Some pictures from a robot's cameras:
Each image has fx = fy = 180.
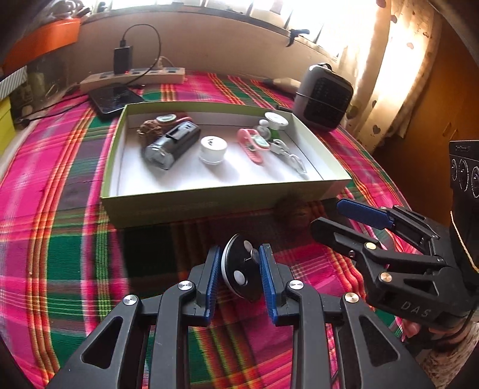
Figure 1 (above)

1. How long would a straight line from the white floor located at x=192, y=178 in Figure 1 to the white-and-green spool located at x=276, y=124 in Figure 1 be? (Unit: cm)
14.0 cm
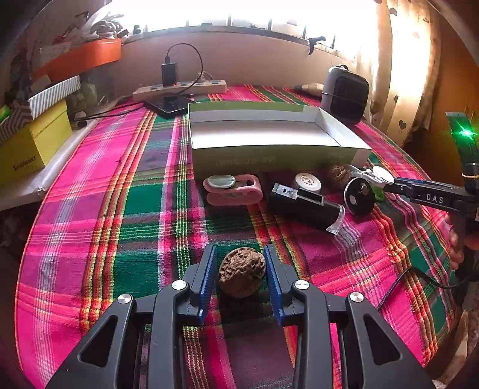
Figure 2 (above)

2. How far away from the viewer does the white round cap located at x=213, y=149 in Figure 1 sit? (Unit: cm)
17.3 cm
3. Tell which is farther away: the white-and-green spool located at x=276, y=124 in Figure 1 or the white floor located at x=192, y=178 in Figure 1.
the white-and-green spool
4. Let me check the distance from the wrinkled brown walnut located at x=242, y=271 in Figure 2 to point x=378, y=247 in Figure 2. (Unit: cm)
14.2 cm
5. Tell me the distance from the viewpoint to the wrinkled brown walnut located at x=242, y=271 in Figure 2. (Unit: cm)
9.7 cm
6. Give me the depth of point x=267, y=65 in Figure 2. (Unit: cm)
51.8 cm
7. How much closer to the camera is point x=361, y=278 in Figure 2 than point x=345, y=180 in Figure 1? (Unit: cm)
6.7 cm
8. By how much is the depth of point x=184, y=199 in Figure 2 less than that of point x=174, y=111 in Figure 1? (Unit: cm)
3.5 cm
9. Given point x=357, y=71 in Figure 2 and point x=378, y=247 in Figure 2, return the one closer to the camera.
point x=378, y=247 in Figure 2
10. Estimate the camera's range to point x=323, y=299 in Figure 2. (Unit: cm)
6.5 cm
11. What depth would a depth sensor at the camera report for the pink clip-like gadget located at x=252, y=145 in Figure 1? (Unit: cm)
21.3 cm
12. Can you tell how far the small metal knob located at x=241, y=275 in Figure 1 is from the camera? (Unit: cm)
10.6 cm
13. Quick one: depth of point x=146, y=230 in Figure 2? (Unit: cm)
13.7 cm
